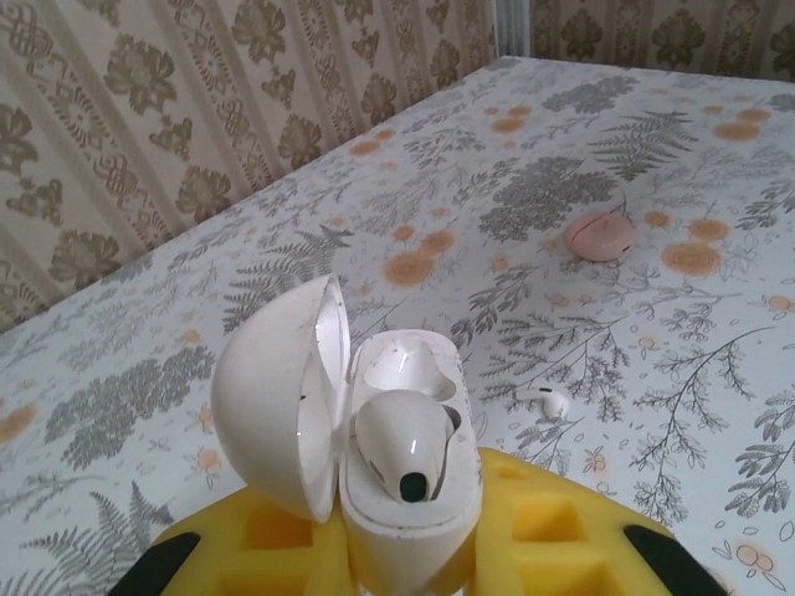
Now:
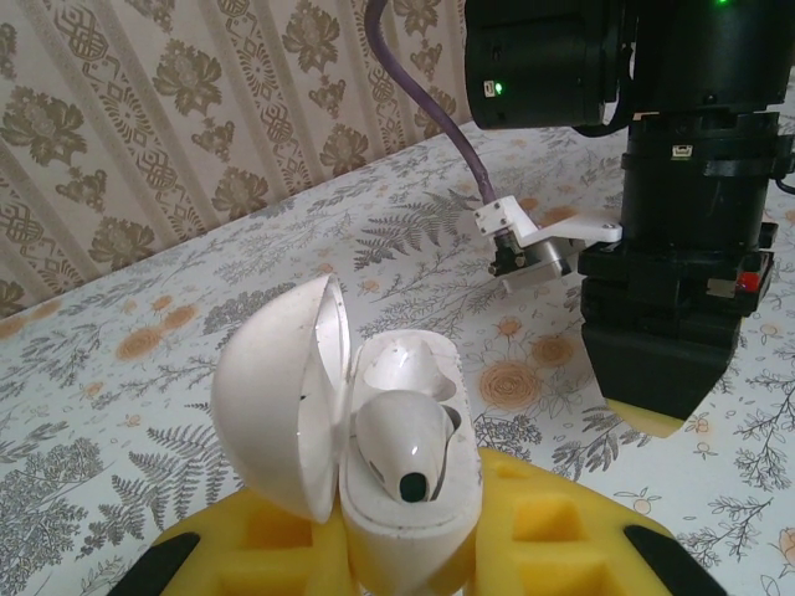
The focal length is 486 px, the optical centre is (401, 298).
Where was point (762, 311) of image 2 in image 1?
[638, 322]
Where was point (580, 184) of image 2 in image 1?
[453, 205]
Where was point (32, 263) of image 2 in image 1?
out of view
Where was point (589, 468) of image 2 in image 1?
hidden
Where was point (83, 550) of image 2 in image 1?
out of view
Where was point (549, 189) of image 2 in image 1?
[423, 214]
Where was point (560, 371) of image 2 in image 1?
hidden
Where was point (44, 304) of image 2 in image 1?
out of view
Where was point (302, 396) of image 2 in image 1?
on the gripper
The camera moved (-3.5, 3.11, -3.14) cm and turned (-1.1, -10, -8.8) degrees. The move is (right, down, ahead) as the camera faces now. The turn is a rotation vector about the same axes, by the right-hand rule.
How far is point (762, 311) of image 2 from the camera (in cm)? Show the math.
In image 1: (638, 322)
Lens distortion: small
With the camera's turn undone = (638, 322) rotated by (1.1, 10, 8.8) degrees = (746, 362)
Shift in y = 362 - 311 = 51 px
Pixels from centre = 362 - 298 = 64 px
Depth = (focal length · move down - pixels from centre · move ahead) / shift = (486 · 3.11 - 64 · (-3.14)) / 51 = (1511.46 - (-200.96)) / 51 = 1712.42 / 51 = 33.6 cm
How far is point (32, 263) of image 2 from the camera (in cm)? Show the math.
In image 1: out of view, so can't triangulate
Estimated depth ≈ 50.4 cm
